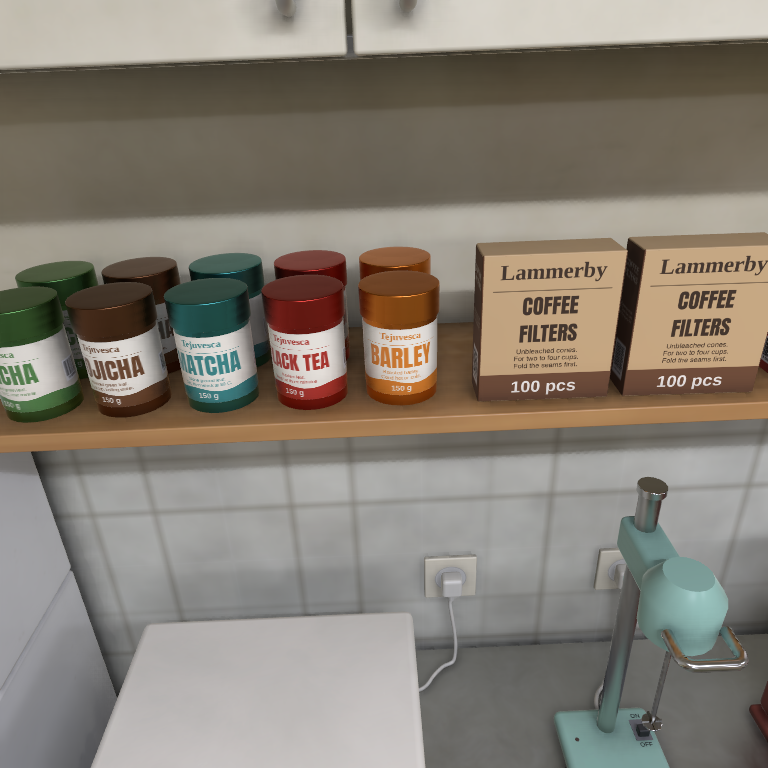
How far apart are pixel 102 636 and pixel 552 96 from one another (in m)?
1.066

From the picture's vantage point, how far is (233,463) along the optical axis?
0.915m

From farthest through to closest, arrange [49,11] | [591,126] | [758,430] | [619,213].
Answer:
1. [758,430]
2. [619,213]
3. [591,126]
4. [49,11]

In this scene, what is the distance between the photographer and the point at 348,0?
642 millimetres

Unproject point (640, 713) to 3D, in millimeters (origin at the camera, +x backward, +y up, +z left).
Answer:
(-944, -493, -384)

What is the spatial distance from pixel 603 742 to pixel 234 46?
0.978 metres

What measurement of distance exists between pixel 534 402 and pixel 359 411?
0.174m

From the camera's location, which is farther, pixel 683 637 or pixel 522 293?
pixel 683 637

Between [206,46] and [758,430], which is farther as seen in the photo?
[758,430]

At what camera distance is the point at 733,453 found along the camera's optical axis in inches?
36.63

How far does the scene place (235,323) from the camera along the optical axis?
23.63 inches

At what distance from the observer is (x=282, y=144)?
0.717 m

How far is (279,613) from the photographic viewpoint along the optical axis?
3.463 feet

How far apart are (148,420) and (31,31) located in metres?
0.344

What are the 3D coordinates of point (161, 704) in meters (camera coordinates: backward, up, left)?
(-0.736, -0.374, 0.259)

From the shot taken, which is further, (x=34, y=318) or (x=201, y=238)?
(x=201, y=238)

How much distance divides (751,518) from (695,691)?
0.948 ft

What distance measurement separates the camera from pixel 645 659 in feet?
3.464

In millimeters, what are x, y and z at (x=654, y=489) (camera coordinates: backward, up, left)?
(-722, -121, -310)

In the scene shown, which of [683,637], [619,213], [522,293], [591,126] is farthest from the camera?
[619,213]

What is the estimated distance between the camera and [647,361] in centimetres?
61.3

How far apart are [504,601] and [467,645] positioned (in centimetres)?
11.8

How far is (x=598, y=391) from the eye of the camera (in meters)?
0.628
